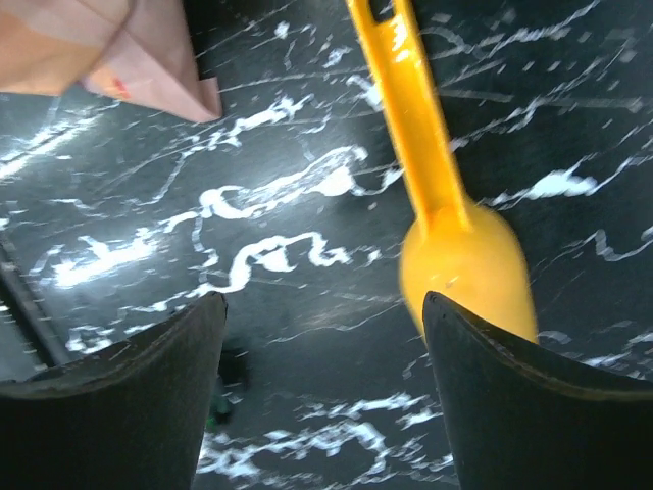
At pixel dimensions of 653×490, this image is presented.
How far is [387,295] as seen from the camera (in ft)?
0.764

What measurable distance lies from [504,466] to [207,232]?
208 mm

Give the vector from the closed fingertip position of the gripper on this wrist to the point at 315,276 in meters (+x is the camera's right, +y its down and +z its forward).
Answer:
(-0.007, -0.003, 0.091)

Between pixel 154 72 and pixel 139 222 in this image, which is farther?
pixel 139 222

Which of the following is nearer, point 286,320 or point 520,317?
point 520,317

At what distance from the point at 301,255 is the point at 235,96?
0.313ft

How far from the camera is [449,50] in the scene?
183 mm

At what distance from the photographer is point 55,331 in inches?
12.50

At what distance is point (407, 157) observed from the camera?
18.5 cm

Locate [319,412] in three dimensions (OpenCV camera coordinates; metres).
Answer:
(-0.007, 0.113, 0.276)

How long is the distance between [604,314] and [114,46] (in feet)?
0.886

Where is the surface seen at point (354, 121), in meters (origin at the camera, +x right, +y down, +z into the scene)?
(0.012, -0.065, 0.204)

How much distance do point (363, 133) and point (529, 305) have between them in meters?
0.119

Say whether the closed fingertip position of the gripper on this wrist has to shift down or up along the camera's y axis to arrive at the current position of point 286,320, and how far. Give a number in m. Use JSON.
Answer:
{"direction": "down", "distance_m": 0.026}

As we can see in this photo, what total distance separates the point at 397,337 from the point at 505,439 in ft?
0.531

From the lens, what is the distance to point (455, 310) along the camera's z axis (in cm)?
11.9

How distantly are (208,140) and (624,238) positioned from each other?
22.2cm

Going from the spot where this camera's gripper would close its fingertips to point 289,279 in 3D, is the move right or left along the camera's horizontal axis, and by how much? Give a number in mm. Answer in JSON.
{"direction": "left", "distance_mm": 23}

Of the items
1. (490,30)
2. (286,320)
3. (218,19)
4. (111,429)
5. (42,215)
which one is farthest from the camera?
(42,215)

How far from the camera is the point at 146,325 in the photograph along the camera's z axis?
288 millimetres

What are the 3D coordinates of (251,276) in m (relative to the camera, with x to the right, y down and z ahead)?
(-0.050, 0.017, 0.251)

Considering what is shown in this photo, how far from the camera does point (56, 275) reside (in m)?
0.293

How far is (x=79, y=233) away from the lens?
0.274 meters

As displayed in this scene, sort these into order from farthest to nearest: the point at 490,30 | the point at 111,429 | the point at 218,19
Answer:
the point at 218,19
the point at 490,30
the point at 111,429

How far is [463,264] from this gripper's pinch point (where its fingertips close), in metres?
0.069

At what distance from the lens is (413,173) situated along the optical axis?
188 millimetres

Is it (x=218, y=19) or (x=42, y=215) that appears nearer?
(x=218, y=19)
